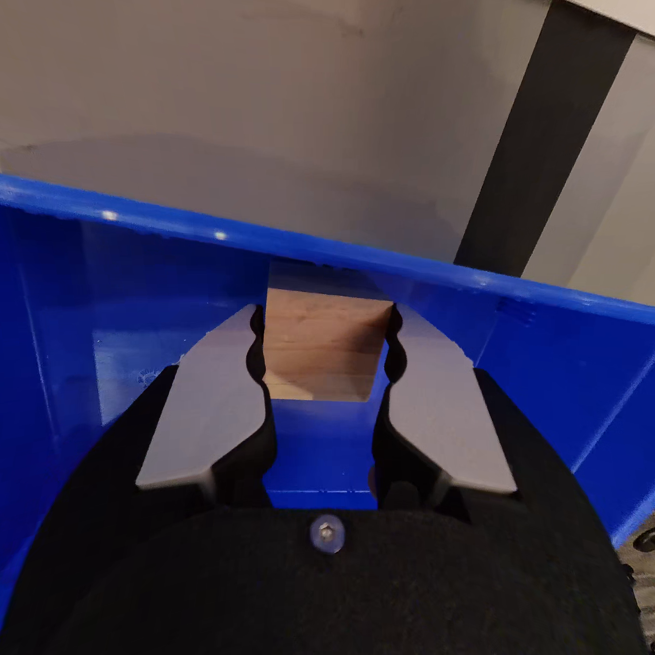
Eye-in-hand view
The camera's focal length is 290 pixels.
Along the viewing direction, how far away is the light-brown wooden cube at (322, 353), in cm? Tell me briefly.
The camera is separated from the light-brown wooden cube at (322, 353) by 12.4cm.
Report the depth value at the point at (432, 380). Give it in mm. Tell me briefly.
From the lens, the point at (432, 380) is about 86mm away.
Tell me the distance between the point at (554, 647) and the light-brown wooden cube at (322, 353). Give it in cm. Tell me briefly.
The distance separating the point at (554, 647) and the light-brown wooden cube at (322, 353) is roughly 9.6cm.
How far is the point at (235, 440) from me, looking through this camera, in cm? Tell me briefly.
The z-distance from the camera to the point at (235, 440) is 6.7cm.
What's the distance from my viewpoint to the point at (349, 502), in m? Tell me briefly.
The point at (349, 502) sits 0.226m from the camera.
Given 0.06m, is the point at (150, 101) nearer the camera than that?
No
